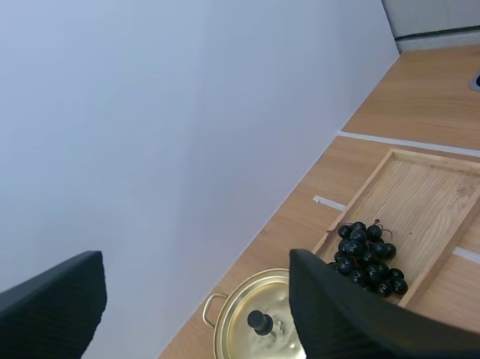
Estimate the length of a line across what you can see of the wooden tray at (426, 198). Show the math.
Real size ≈ 16.6 cm
Edge pixels: (365, 183), (454, 246)
Apparent size = sqrt((454 - 365)^2 + (246 - 183)^2) = 109 px
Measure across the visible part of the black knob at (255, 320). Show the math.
Real size ≈ 3.3 cm
Edge pixels: (247, 317), (271, 328)
Apparent size = sqrt((271 - 247)^2 + (328 - 317)^2) = 26 px
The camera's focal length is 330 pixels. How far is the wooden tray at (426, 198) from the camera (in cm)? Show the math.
Distance from the camera = focal length * real size / apparent size = 330 * 16.6 / 109 = 50.3 cm
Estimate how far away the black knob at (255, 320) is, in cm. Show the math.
Distance from the camera = focal length * real size / apparent size = 330 * 3.3 / 26 = 41.9 cm
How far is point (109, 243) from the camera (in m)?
0.495
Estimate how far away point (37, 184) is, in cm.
41.7
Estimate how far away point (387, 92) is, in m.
0.705
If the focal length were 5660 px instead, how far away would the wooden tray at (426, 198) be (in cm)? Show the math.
Distance from the camera = focal length * real size / apparent size = 5660 * 16.6 / 109 = 862.0 cm
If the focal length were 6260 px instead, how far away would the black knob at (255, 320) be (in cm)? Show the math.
Distance from the camera = focal length * real size / apparent size = 6260 * 3.3 / 26 = 794.5 cm
